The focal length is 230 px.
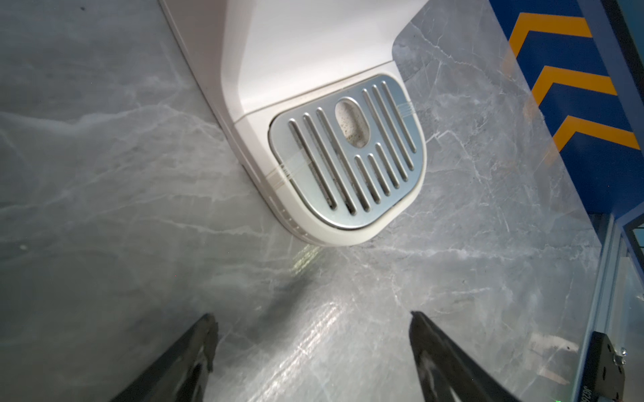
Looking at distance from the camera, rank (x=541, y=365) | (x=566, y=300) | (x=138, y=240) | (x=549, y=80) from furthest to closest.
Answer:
(x=549, y=80), (x=566, y=300), (x=541, y=365), (x=138, y=240)

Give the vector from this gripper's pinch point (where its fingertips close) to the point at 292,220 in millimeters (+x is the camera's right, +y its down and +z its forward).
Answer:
(-12, -39, 19)

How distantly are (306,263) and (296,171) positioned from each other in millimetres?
53

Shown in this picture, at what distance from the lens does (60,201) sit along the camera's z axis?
9.0 centimetres

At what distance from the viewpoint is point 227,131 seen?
0.12 metres

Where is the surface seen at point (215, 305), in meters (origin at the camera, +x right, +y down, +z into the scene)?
(-0.048, 0.049, 0.108)

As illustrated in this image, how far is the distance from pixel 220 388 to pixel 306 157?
111 millimetres

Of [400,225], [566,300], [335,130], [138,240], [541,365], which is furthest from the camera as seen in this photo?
[566,300]

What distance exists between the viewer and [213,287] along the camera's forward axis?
4.30 inches

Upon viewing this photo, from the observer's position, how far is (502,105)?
26.4 cm

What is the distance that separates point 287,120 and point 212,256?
0.242 ft

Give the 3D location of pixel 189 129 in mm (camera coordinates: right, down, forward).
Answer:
(-64, -33, 115)

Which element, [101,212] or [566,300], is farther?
[566,300]

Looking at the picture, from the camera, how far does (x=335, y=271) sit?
0.14 metres

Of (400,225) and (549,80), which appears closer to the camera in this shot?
(400,225)

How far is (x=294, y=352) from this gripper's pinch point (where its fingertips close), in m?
0.04

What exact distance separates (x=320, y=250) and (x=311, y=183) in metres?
0.04

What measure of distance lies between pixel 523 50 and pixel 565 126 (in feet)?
0.44

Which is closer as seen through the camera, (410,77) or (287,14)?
(287,14)

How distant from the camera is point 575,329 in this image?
0.859ft

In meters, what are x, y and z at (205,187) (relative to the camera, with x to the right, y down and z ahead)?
(-0.056, -0.005, 0.115)

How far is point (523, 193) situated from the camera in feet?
0.83

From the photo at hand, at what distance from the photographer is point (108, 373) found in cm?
8.9

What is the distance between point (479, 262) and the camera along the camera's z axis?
0.662 ft

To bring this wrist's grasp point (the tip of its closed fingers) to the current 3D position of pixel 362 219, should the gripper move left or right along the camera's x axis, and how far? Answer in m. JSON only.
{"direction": "right", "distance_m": 0.026}

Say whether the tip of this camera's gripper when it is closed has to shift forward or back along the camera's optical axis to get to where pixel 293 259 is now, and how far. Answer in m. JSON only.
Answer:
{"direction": "forward", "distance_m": 0.034}
